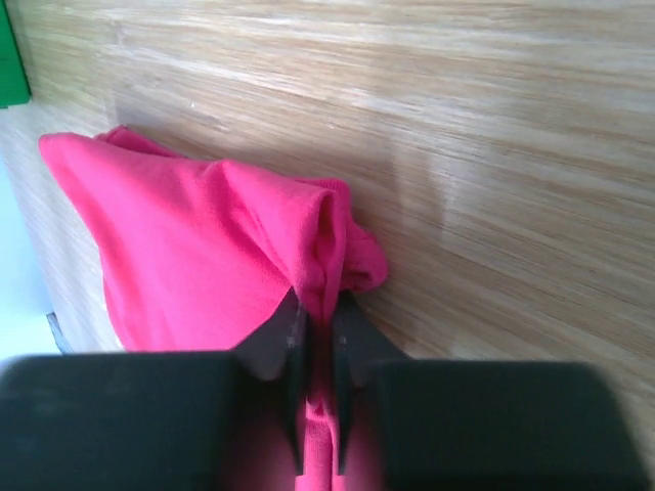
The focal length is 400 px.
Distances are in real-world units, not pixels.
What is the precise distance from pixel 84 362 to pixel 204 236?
0.13m

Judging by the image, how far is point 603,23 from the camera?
0.07 meters

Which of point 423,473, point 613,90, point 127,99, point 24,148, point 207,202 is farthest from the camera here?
point 24,148

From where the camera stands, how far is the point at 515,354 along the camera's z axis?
0.11 m

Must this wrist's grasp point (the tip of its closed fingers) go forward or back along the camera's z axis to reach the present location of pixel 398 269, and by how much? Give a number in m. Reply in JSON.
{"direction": "back", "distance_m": 0.020}

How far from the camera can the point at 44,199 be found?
0.47m

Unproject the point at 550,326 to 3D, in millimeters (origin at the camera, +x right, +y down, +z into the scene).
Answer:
(56, 21, 101)

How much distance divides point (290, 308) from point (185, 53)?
4.93 inches

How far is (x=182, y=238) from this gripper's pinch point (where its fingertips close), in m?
0.07

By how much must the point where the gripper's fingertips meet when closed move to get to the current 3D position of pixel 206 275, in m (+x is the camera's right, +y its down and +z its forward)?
(-0.050, -0.005, 0.024)

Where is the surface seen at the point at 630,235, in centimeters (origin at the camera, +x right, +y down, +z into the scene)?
(6.3, -0.2, 8.3)

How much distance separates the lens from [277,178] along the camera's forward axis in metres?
0.14

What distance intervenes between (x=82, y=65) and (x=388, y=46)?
0.24 metres

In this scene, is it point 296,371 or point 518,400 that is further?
point 296,371

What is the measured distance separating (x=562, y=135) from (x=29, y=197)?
2.069ft

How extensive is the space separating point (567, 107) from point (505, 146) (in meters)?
0.01

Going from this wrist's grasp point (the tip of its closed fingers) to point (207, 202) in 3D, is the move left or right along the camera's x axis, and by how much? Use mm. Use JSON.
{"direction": "left", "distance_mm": 44}

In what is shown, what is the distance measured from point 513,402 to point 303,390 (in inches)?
3.05

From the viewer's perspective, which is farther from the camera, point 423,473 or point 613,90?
point 613,90

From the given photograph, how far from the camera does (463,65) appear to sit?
9.5 cm

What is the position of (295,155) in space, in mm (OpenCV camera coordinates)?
(-12, -32, 145)

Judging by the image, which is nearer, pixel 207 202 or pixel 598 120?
pixel 598 120

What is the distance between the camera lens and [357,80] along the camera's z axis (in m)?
0.12

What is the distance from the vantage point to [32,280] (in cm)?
74.5

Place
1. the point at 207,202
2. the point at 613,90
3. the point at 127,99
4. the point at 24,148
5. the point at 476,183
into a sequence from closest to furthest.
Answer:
the point at 613,90
the point at 476,183
the point at 207,202
the point at 127,99
the point at 24,148

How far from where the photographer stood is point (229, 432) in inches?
1.69

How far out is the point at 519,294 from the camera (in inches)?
4.09
